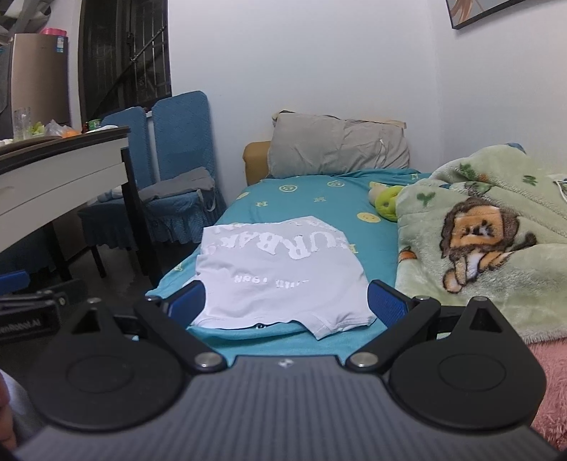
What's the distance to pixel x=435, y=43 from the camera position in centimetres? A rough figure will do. 101
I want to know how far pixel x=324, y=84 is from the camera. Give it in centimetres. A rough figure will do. 124
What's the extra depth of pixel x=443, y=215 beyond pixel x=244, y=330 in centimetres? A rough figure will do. 7
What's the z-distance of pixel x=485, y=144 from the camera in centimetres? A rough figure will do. 85
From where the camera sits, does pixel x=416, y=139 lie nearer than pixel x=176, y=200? no
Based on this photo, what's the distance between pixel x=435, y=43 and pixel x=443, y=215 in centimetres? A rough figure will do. 126
